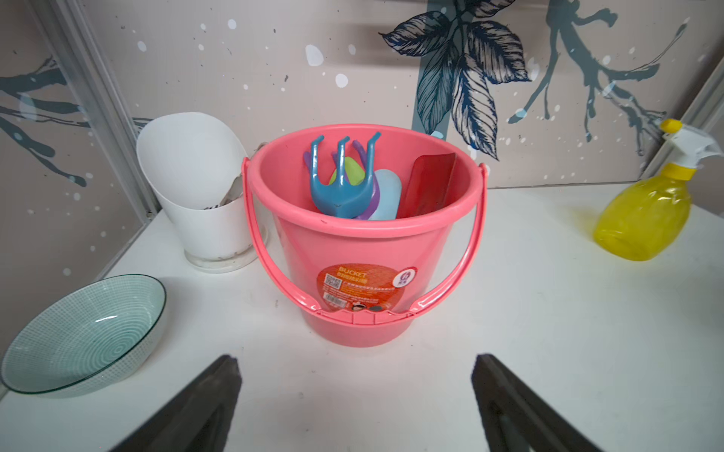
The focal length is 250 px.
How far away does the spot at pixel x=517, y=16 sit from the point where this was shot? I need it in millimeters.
470
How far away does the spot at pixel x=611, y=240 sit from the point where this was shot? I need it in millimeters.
417
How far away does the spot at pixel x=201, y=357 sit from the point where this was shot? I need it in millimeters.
269
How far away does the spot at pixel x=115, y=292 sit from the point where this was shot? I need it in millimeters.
274
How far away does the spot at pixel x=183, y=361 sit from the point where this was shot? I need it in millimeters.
266
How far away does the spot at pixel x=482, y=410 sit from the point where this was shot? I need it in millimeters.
90
